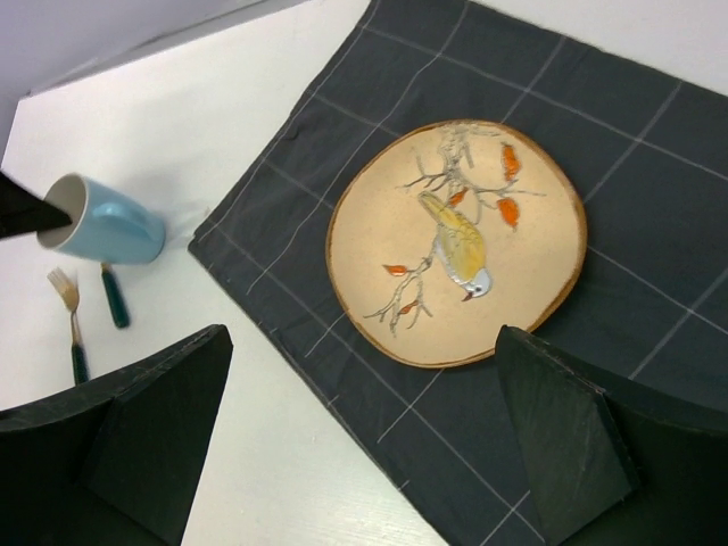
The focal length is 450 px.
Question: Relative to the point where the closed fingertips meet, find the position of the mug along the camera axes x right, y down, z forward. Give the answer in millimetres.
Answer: (-248, -67, 289)

